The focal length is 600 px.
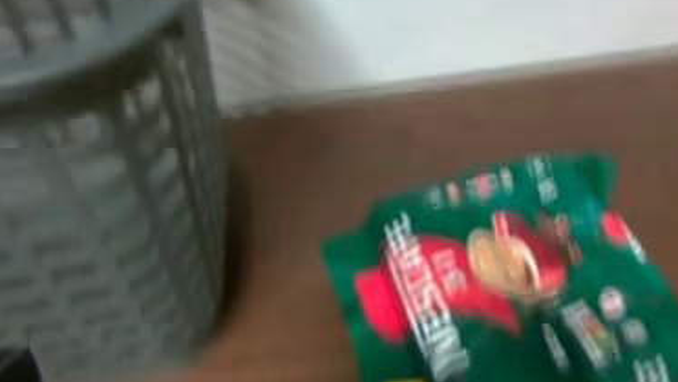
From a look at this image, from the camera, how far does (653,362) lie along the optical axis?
1.075ft

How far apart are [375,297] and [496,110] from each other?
0.942ft

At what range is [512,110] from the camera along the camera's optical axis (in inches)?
24.40

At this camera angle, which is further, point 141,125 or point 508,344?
point 508,344

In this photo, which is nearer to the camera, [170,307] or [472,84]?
[170,307]

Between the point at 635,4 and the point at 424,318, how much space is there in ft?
1.523

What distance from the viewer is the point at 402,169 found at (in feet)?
1.872

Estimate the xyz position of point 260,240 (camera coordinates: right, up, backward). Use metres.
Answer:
(-0.068, -0.043, -0.525)

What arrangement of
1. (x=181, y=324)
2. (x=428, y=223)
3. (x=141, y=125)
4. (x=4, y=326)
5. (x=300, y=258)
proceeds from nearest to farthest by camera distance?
(x=141, y=125)
(x=4, y=326)
(x=181, y=324)
(x=428, y=223)
(x=300, y=258)

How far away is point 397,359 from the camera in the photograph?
394 millimetres

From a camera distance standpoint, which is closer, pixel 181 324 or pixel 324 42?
pixel 181 324

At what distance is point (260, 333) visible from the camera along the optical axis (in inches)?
17.91

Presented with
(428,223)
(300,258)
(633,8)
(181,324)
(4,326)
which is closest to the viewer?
(4,326)

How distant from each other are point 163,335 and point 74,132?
0.173 meters

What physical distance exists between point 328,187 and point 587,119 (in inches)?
10.91

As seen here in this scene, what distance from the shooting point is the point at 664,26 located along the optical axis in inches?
25.44

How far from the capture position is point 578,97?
62.3 cm

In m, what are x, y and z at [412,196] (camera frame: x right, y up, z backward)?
(0.057, -0.004, -0.456)

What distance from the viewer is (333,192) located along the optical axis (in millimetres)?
558

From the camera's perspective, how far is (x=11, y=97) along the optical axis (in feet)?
0.765

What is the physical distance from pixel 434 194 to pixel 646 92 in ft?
1.079

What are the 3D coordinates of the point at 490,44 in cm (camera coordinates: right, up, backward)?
(16.9, 16.2, -64.7)

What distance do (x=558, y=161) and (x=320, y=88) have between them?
1.023ft
